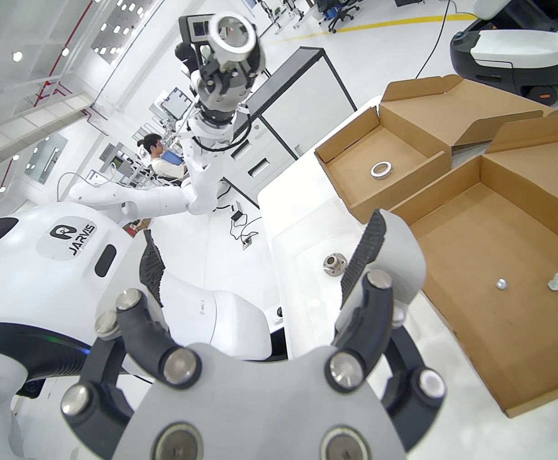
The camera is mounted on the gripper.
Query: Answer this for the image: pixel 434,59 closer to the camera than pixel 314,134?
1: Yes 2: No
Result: 2
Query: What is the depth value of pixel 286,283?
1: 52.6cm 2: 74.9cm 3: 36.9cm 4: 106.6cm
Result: 1
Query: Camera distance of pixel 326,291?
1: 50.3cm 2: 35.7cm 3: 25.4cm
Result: 1
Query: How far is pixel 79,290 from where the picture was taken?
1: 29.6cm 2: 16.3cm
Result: 1
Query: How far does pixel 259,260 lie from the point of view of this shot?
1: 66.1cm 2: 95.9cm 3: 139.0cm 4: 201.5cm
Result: 4
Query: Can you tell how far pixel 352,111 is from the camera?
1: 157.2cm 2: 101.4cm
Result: 2
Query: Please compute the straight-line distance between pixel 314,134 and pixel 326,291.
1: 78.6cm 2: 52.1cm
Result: 1
